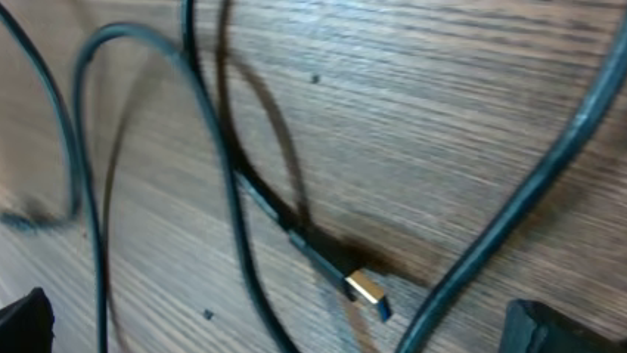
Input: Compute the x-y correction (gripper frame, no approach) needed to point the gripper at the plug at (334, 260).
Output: 1.5 centimeters right / 2.0 centimeters down
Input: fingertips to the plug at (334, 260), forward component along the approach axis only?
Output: 4.6 centimeters
